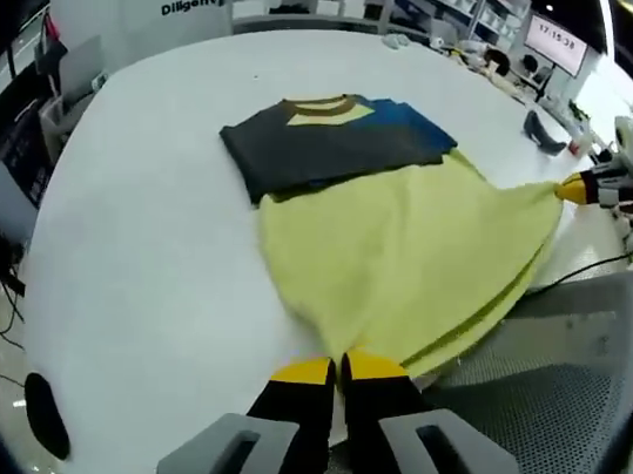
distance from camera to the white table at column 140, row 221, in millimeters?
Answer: 236 mm
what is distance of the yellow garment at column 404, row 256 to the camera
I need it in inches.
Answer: 8.0 in
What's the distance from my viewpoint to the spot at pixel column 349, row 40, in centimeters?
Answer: 76.0 cm
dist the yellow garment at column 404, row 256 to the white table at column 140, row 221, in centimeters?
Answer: 28.3 cm
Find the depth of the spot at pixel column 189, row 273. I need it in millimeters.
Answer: 212 mm
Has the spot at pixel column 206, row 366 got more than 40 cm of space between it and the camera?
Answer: No
